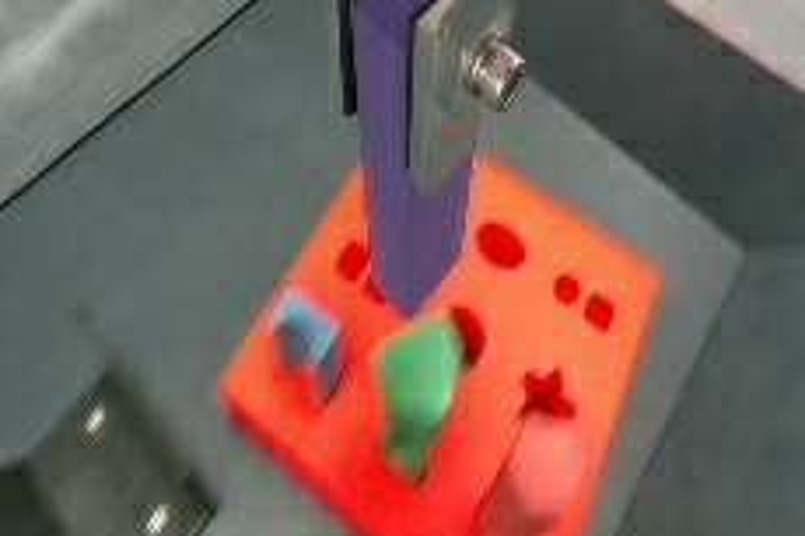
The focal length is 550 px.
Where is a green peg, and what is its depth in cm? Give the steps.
Position in the image: (414, 390)
Edge pixels: (383, 399), (449, 399)
Apparent span = 449 − 383 = 66 px
Real span ≈ 3.1 cm
Distance from the camera = focal length × real span / apparent span = 550 × 3.1 / 66 = 25.8 cm
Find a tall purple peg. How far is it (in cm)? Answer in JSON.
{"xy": [404, 162], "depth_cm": 16.4}
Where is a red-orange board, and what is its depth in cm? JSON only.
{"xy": [582, 355], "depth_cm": 37.6}
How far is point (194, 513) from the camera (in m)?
0.37
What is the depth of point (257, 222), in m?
0.48
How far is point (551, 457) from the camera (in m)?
0.24
